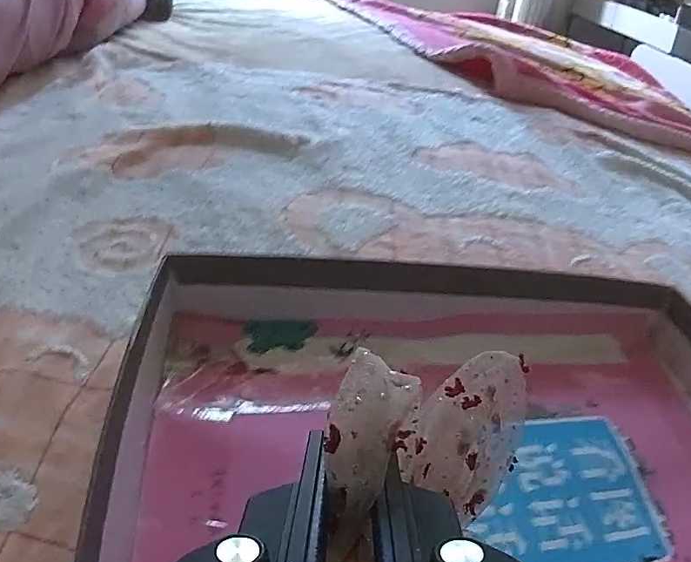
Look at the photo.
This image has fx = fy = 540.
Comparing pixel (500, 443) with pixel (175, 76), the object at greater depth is pixel (175, 76).
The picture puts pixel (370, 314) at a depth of 276 mm.
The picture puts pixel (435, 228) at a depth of 383 mm.
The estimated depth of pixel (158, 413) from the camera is 210 mm.
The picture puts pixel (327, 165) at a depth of 442 mm.
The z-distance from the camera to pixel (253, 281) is 262 mm.
